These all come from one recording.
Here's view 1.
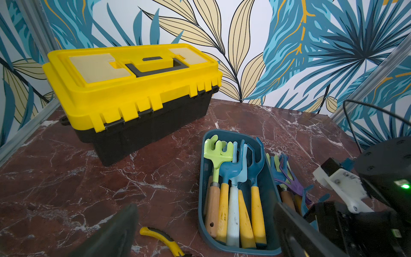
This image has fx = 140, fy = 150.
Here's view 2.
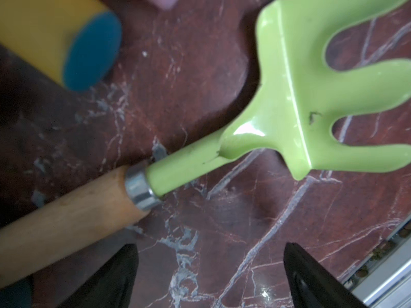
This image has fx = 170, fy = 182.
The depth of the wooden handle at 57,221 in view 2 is 2.9 inches.
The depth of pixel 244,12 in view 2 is 2.5 inches.
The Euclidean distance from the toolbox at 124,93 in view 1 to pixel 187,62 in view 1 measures 7.1 inches.
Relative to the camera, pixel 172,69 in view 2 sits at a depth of 2.7 inches.
